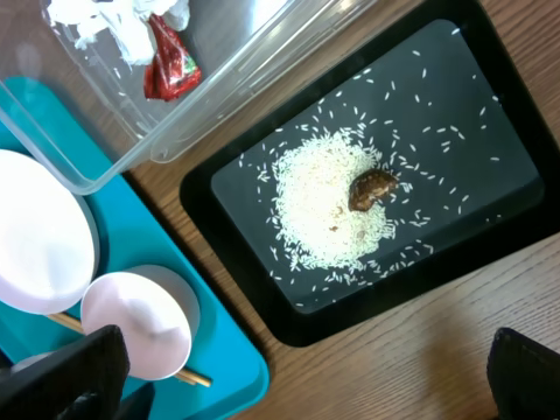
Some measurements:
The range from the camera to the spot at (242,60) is 228 millimeters.
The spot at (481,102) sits 279 millimeters from the camera.
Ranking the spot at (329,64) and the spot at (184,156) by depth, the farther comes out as the spot at (184,156).
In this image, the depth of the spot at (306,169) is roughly 331 millimeters.
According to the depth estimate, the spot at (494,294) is 320 millimeters from the camera.
